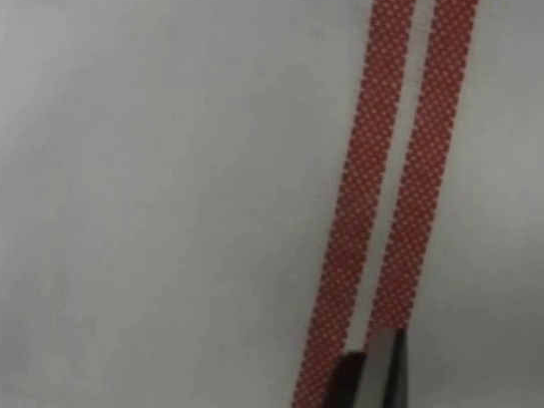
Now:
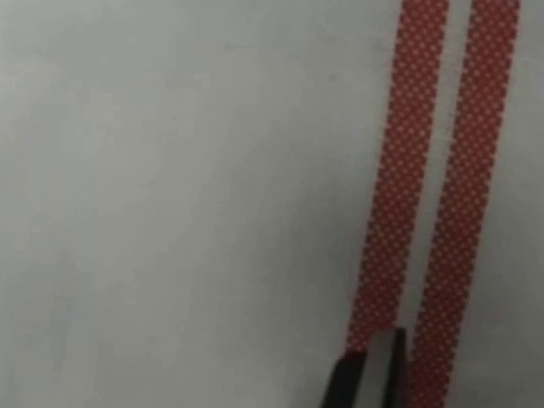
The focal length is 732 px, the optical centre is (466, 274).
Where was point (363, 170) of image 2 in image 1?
[343, 120]
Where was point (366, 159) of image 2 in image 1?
[346, 110]
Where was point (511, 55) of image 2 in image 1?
[476, 22]
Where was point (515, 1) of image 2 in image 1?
out of view
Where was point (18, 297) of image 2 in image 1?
[25, 227]
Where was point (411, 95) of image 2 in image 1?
[387, 55]
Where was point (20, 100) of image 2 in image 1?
[32, 46]
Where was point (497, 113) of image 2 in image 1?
[463, 73]
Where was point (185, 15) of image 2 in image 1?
out of view
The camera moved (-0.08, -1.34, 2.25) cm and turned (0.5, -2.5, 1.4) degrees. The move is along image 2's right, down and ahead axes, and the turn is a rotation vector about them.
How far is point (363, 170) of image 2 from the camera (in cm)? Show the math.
Match in image 1: (343, 120)
Lens distortion: small
Corrected for the turn = (343, 120) rotated by (-0.5, 2.5, -1.4) degrees = (372, 130)
Disparity in y = 130 - 170 = -40 px
Pixels from centre = 130 - 274 = -144 px
Depth = (focal length * move down - pixels from centre * move ahead) / disparity = (732 * (-1.34) - (-144) * 2.25) / (-40) = (-980.88 - (-324)) / (-40) = -656.88 / (-40) = 16.4 cm
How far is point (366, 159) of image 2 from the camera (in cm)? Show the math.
Match in image 1: (346, 110)
Lens distortion: small
Corrected for the turn = (346, 110) rotated by (-0.5, 2.5, -1.4) degrees = (375, 120)
Disparity in y = 120 - 159 = -39 px
Pixels from centre = 120 - 274 = -154 px
Depth = (focal length * move down - pixels from centre * move ahead) / disparity = (732 * (-1.34) - (-154) * 2.25) / (-39) = (-980.88 - (-346.5)) / (-39) = -634.38 / (-39) = 16.3 cm
